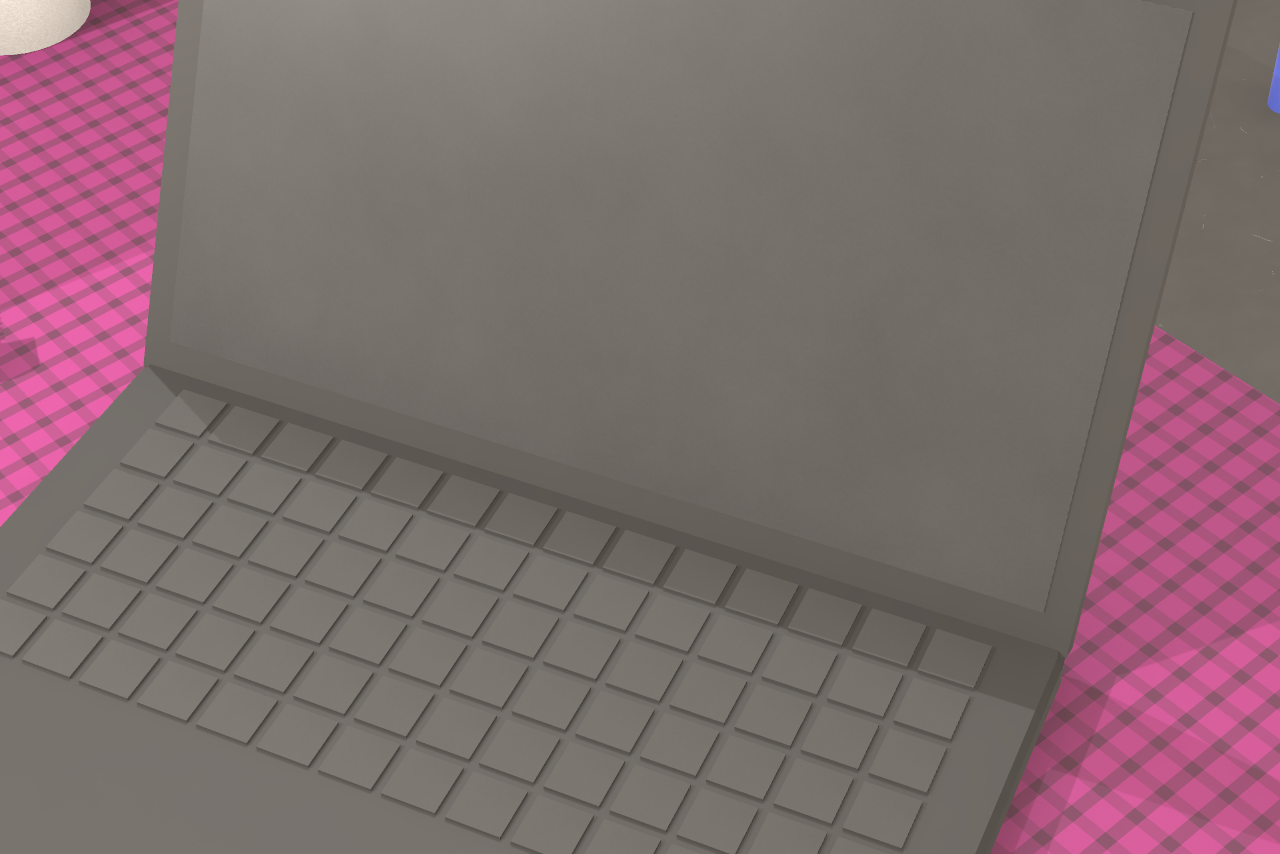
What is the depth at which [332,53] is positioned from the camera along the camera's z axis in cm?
65.5

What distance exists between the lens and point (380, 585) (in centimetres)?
63.7

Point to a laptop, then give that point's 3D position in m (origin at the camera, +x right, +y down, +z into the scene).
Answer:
(603, 427), at (-0.011, 0.000, 0.651)

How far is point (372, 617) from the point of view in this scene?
2.060 ft

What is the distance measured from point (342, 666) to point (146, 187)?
0.824 ft

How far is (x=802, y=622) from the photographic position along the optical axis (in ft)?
2.044

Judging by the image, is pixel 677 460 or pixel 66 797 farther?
pixel 677 460

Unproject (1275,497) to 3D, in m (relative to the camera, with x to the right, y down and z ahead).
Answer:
(0.190, 0.021, 0.671)

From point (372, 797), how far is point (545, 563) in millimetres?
91

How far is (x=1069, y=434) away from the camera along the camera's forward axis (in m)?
0.598

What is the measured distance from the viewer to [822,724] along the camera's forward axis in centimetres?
59.7

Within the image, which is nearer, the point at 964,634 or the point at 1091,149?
the point at 1091,149

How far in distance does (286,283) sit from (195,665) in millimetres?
127

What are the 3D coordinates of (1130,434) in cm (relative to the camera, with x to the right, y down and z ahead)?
(15.2, 0.2, 69.2)

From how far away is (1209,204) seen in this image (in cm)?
178.6

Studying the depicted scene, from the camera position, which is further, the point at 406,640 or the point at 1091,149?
the point at 406,640

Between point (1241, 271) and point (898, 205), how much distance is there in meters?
1.195

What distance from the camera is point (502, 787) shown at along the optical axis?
23.01 inches
